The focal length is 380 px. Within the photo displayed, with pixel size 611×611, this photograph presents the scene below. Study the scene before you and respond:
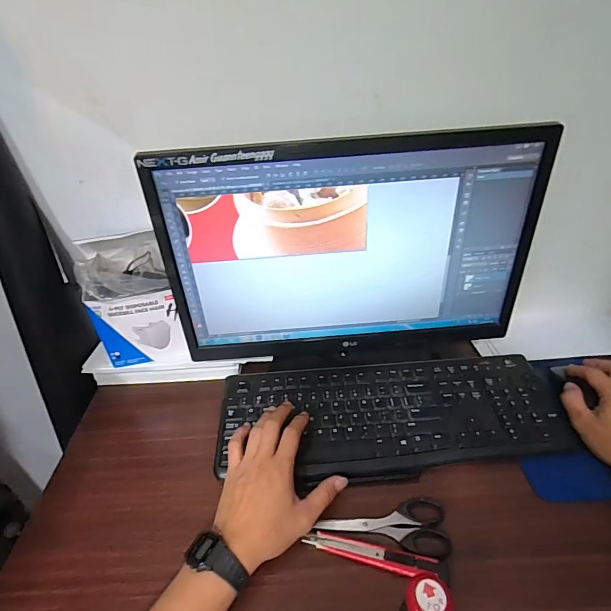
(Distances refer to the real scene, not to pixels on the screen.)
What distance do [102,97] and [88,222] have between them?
0.168 metres

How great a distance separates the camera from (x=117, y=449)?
0.494 m

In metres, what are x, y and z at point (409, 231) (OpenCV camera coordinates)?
(0.128, -0.092, 0.463)

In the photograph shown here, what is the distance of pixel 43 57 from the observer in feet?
1.355

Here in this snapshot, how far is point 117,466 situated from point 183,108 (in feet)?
1.500

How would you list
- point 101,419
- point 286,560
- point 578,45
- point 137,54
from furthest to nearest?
point 578,45 > point 101,419 > point 137,54 > point 286,560

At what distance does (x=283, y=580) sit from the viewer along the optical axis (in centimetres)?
37.2

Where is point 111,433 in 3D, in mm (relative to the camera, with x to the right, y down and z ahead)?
(-266, 176, 516)

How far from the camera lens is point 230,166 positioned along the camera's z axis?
1.271 ft

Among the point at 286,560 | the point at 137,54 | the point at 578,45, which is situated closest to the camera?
the point at 286,560

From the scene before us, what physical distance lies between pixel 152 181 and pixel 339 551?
43.0cm

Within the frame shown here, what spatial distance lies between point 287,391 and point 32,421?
1.482 feet

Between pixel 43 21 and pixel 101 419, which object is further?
pixel 101 419

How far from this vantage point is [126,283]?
0.485m

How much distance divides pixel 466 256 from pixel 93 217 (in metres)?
0.498

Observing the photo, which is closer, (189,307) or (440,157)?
(440,157)

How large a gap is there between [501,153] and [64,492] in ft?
2.052

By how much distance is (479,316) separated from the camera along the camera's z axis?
0.507 metres

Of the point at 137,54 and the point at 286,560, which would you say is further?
the point at 137,54

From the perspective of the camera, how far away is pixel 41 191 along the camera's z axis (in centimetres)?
50.2

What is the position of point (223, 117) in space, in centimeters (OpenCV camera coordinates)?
(-10.7, -24.5, 49.0)

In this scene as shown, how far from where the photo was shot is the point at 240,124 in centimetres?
49.8

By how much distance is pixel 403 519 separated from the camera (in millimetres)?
408
